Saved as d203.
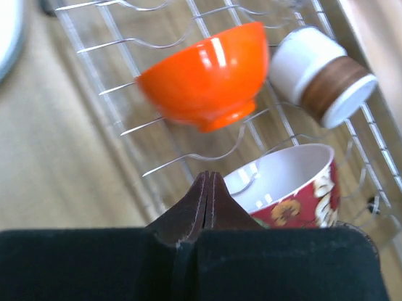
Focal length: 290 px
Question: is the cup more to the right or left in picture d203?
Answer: Right.

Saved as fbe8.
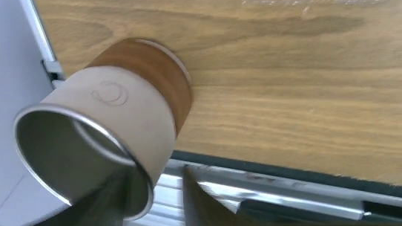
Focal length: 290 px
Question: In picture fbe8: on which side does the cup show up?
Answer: Left.

